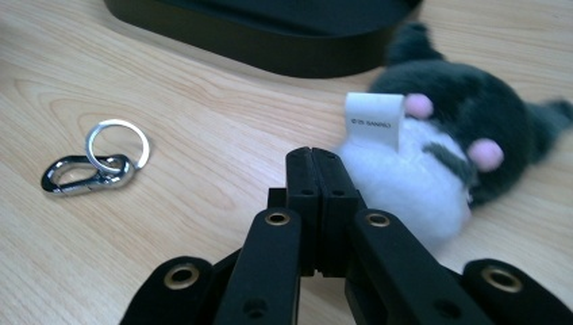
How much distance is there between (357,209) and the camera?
78 millimetres

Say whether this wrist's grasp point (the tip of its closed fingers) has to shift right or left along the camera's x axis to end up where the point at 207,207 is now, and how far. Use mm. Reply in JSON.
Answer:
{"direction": "left", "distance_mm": 47}

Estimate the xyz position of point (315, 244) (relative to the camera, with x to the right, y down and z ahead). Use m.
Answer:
(0.008, 0.022, 0.080)

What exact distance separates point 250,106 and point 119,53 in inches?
4.89

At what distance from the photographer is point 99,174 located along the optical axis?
5.78 inches

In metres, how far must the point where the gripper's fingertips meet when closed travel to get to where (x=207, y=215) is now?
0.057

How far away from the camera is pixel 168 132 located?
0.568 feet

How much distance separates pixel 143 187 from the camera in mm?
151

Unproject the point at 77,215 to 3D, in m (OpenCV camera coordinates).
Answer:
(-0.102, 0.026, 0.143)

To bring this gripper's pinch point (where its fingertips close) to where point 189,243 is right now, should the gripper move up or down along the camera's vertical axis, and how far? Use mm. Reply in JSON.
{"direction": "down", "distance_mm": 30}

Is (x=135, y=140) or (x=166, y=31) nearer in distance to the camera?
(x=135, y=140)

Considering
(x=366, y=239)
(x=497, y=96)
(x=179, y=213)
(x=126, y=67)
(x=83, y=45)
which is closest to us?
(x=366, y=239)

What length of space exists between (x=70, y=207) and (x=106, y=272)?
44 millimetres

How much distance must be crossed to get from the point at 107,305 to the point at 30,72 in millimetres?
197

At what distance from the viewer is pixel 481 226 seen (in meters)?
0.130

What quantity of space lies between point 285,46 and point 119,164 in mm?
115

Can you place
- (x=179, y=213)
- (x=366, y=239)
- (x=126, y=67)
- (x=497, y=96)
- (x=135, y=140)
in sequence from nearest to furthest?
(x=366, y=239)
(x=497, y=96)
(x=179, y=213)
(x=135, y=140)
(x=126, y=67)

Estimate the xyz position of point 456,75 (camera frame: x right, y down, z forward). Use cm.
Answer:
(7.0, -3.6, 11.9)

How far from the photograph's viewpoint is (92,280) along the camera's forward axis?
0.124 metres

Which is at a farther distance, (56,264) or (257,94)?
(257,94)

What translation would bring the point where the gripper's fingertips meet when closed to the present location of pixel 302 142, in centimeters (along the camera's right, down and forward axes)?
(0.0, -1.7, 5.1)

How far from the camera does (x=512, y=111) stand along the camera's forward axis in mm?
115

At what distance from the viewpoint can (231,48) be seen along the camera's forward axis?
0.203m

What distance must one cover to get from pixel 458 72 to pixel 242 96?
0.120m

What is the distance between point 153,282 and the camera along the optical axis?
2.18 inches

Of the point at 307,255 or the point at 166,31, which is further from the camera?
the point at 166,31

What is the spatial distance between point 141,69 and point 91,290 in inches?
5.95
